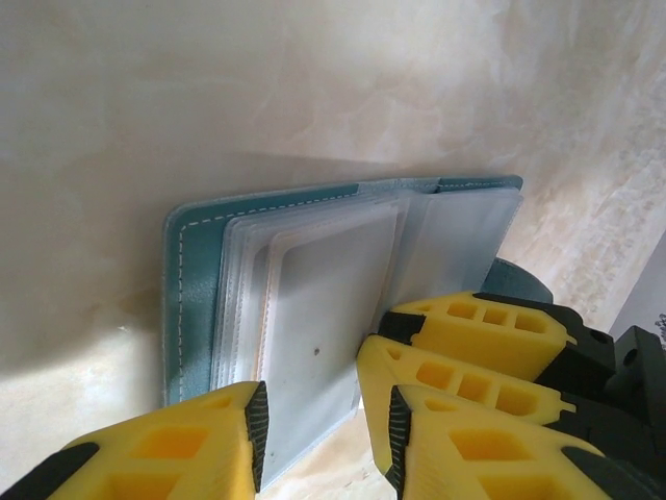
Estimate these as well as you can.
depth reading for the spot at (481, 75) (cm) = 14
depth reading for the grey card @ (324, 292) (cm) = 12
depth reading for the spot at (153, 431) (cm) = 7
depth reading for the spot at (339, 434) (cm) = 19
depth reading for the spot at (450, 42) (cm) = 12
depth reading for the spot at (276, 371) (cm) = 12
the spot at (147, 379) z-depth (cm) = 11
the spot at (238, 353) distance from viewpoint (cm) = 11
